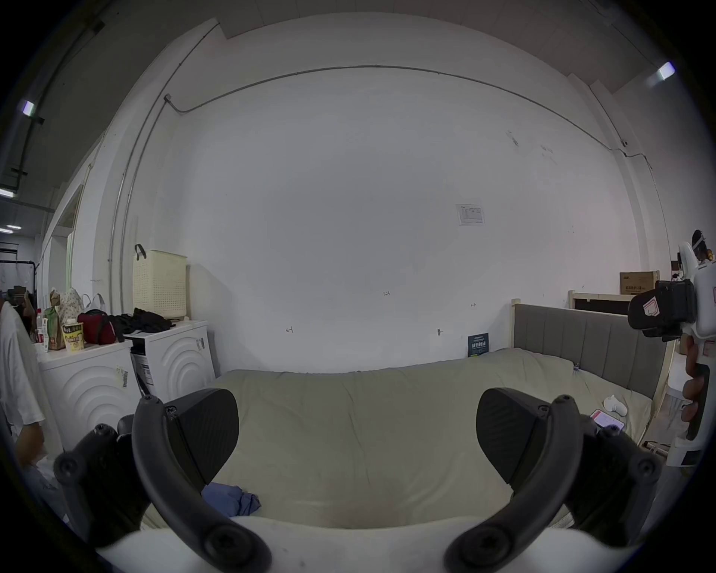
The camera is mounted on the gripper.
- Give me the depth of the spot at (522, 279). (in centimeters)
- 132.8 cm
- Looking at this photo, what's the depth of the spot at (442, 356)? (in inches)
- 52.1 in
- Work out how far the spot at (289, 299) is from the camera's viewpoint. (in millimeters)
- 1331 mm
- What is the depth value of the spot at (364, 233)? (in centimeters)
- 133.6 cm
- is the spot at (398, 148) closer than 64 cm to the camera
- No
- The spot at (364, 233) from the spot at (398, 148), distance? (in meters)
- 0.738 m
